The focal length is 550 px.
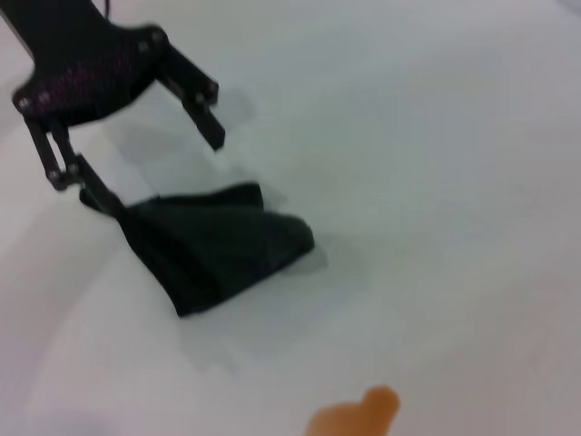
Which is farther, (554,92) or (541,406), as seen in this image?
(554,92)

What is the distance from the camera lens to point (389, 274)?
36.1 cm

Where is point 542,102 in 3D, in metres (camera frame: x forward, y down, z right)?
(0.457, -0.097, 0.202)

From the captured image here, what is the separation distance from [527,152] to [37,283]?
36.7 centimetres

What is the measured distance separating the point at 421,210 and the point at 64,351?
254 millimetres

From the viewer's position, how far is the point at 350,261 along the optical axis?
0.37 m

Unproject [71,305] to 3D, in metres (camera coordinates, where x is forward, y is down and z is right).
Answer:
(0.363, 0.056, -0.147)

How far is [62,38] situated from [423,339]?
0.868 ft

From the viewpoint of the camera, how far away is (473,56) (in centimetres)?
50.0

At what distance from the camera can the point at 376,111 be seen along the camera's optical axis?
18.21 inches

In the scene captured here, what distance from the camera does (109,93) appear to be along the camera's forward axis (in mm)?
295

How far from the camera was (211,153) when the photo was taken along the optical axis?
1.454 ft

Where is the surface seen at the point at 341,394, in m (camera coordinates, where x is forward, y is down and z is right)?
(0.312, 0.099, 0.026)

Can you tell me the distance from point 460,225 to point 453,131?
3.79 inches

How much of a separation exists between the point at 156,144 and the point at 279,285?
0.575 feet

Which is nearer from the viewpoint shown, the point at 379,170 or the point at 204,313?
the point at 204,313

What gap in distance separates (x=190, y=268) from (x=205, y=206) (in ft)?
0.18

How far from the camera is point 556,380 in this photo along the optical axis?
1.018 feet

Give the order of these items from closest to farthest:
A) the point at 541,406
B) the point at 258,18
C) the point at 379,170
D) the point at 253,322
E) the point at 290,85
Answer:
the point at 541,406
the point at 253,322
the point at 379,170
the point at 290,85
the point at 258,18

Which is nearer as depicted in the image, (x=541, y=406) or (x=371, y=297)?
(x=541, y=406)

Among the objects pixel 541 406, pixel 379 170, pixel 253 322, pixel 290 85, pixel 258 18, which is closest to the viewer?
pixel 541 406

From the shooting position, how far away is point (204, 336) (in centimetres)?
34.2

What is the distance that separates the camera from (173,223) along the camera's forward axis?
0.37 metres
